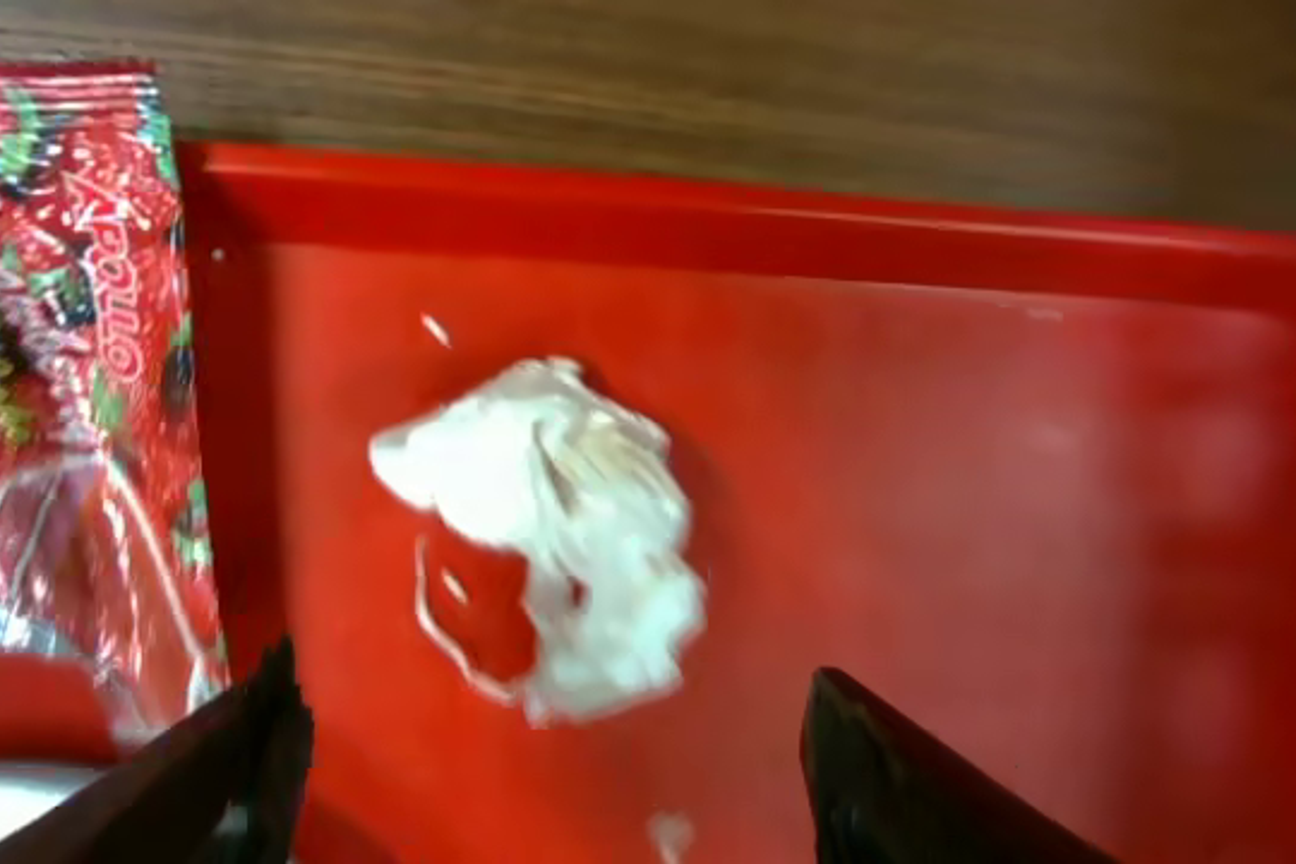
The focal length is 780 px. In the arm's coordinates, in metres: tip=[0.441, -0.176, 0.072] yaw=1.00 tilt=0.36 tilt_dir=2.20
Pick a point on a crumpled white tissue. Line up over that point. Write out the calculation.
Crumpled white tissue: at (555, 529)
Spot straight below the gripper: (511, 566)
Gap right in the picture ≈ 0.007 m
Gap up in the picture ≈ 0.009 m
Picture right, in the arm's axes = (cos(yaw), sin(yaw)) = (cos(1.00), sin(1.00)) = (0.540, 0.841)
Picture up, in the arm's axes = (-sin(yaw), cos(yaw)) = (-0.841, 0.540)
Move = gap right × picture right + gap up × picture up = 0.007 × (0.540, 0.841) + 0.009 × (-0.841, 0.540) = (-0.004, 0.011) m
Target = tip + move = (0.441, -0.176) + (-0.004, 0.011) = (0.437, -0.165) m
Distance to move = √((-0.004)² + 0.011²) = 0.012 m
Lined up before the move (within 0.02 m)? 0.012 < 0.02, so yes
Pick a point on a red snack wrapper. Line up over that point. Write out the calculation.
Red snack wrapper: at (15, 361)
Spot straight below the gripper: (511, 566)
Gap right in the picture ≈ -0.085 m
Gap up in the picture ≈ 0.040 m
Picture right, in the arm's axes = (cos(yaw), sin(yaw)) = (cos(1.00), sin(1.00)) = (0.540, 0.841)
Picture up, in the arm's axes = (-sin(yaw), cos(yaw)) = (-0.841, 0.540)
Move = gap right × picture right + gap up × picture up = -0.085 × (0.540, 0.841) + 0.040 × (-0.841, 0.540) = (-0.080, -0.050) m
Target = tip + move = (0.441, -0.176) + (-0.080, -0.050) = (0.361, -0.226) m
Distance to move = √((-0.080)² + (-0.050)²) = 0.094 m
Lined up before the move (within 0.02 m)? 0.094 ≥ 0.02, so no
